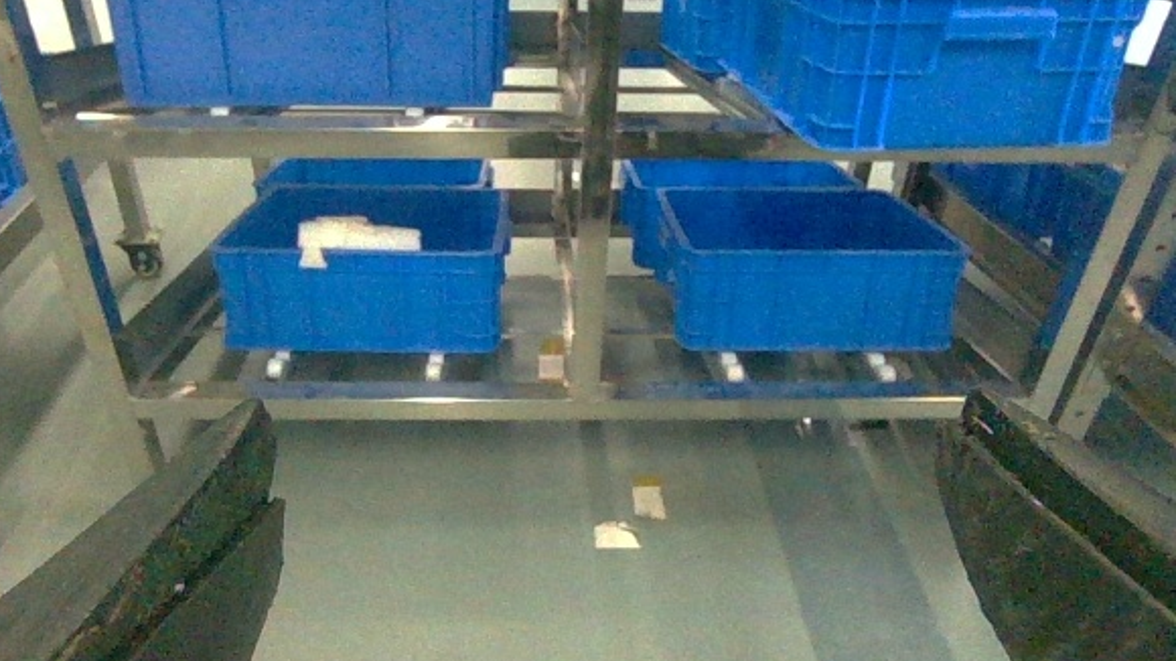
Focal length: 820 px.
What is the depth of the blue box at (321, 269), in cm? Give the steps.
Physical size ≈ 41.2 cm
Opposite edges: (217, 268), (503, 271)
Size in pixels = √((503 − 217)² + (271 − 268)²) = 286 px
Distance = focal length × physical size ÷ size in pixels = 820 × 41.2 ÷ 286 = 118.1 cm
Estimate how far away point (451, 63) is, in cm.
96.6
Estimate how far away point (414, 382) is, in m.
1.183
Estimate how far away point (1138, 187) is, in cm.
99.0
